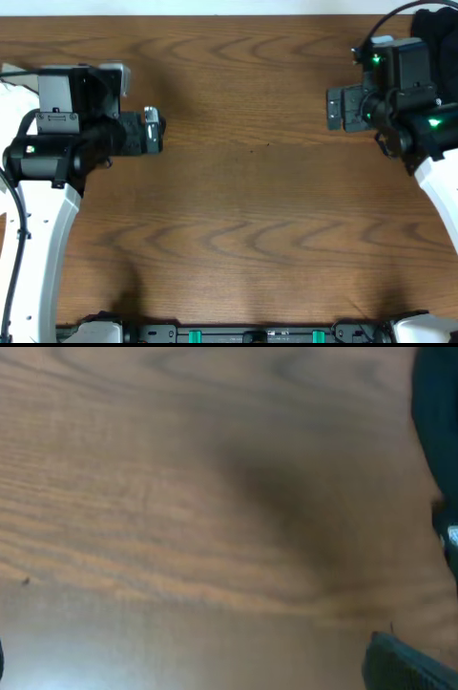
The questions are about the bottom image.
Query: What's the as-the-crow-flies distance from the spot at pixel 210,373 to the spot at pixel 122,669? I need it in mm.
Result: 304
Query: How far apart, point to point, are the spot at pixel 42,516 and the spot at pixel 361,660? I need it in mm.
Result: 317
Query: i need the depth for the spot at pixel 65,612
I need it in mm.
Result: 308
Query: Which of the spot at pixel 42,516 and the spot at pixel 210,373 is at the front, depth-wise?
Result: spot at pixel 42,516
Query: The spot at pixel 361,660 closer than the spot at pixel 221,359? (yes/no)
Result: Yes
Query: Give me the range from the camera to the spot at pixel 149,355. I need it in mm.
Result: 384
